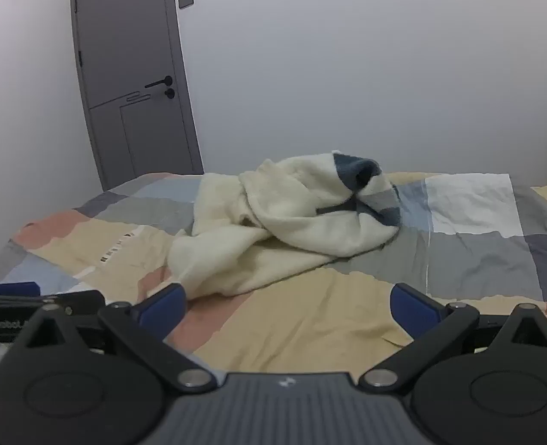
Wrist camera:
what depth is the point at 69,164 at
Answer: 5.5 feet
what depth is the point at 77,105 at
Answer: 5.5 feet
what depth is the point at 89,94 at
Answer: 5.5 feet
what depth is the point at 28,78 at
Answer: 4.2 feet
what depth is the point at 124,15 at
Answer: 4.4 feet
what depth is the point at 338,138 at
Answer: 3.9 feet
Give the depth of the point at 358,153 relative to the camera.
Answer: 3.9 feet
